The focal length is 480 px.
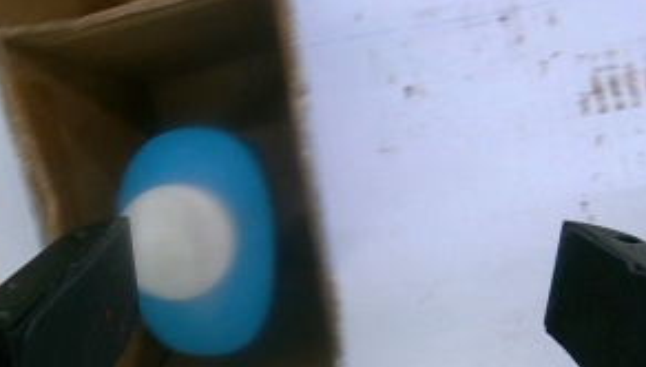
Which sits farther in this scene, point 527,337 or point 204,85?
point 527,337

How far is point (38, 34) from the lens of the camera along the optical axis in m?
0.15

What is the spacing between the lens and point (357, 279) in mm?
339

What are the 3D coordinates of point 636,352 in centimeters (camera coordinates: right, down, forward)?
(4.9, 2.7, 7.7)

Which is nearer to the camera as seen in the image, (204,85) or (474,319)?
(204,85)

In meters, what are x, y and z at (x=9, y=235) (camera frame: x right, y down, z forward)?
(-0.217, 0.036, 0.316)

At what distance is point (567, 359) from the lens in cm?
34.8

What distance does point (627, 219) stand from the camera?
1.137ft

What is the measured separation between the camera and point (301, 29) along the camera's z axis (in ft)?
1.06

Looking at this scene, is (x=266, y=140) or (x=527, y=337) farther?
(x=527, y=337)

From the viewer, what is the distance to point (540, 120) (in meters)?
0.34

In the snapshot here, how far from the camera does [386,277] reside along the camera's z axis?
13.38 inches

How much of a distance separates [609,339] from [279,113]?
0.25 meters

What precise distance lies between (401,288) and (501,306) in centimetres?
7.2

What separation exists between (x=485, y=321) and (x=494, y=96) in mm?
158

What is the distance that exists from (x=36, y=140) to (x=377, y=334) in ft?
0.87

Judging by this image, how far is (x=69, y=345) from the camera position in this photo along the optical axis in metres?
0.07

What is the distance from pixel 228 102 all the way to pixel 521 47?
0.646 feet

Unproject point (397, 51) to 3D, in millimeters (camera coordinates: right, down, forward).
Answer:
(49, -87, 329)

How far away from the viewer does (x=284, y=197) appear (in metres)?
0.31
